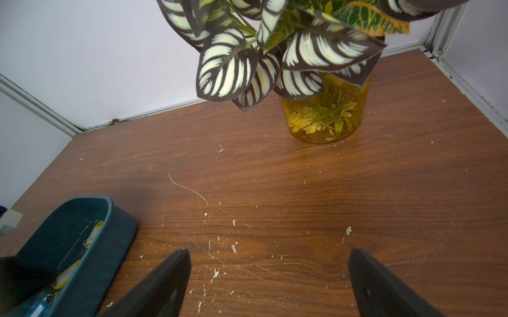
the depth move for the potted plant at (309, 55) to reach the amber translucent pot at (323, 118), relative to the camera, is farther
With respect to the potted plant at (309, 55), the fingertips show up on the left side of the frame.
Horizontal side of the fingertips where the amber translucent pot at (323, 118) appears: right
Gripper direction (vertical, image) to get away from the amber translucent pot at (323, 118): down.
